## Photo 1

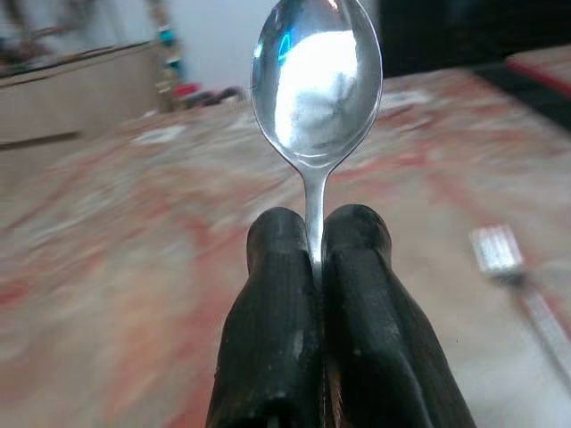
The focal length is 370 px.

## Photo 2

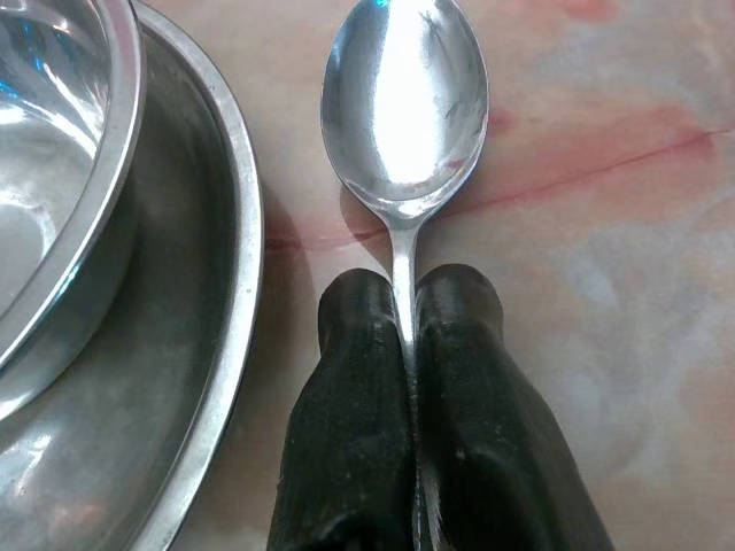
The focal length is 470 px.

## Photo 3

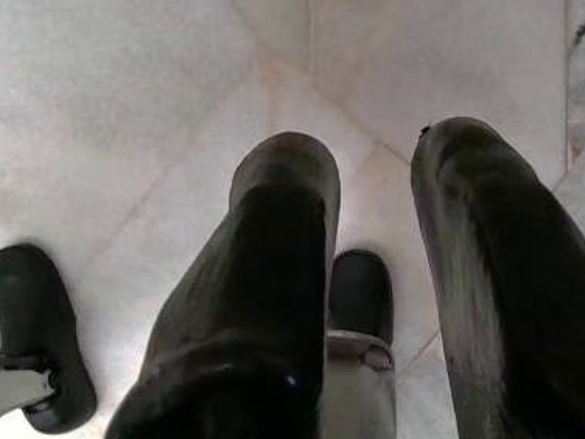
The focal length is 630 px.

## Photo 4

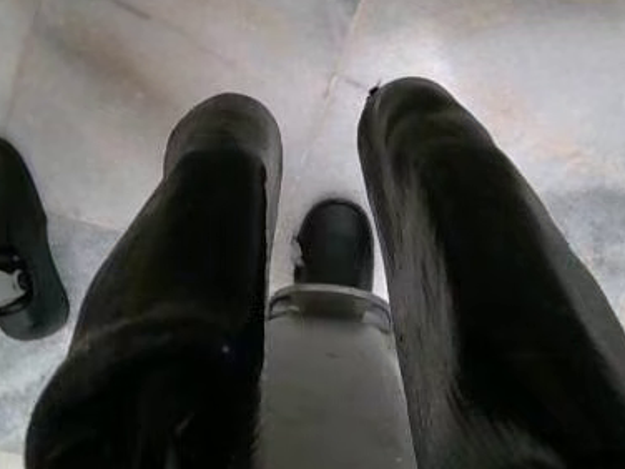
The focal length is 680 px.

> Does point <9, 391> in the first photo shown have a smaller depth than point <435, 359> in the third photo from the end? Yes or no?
no
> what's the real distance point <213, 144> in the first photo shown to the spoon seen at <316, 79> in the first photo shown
55.3 centimetres
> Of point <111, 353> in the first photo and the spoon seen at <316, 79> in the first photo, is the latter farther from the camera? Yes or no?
no
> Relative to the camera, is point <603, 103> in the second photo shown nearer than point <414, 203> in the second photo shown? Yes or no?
no
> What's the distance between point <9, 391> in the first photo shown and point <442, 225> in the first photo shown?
35.8 centimetres
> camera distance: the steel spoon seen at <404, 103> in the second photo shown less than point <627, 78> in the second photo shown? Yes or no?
yes
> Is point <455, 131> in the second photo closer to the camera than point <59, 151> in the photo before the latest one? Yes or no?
yes
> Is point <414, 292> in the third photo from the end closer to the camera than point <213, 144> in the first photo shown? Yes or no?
yes
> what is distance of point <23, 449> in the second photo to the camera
9.6 centimetres
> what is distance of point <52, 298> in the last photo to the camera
63.4 centimetres
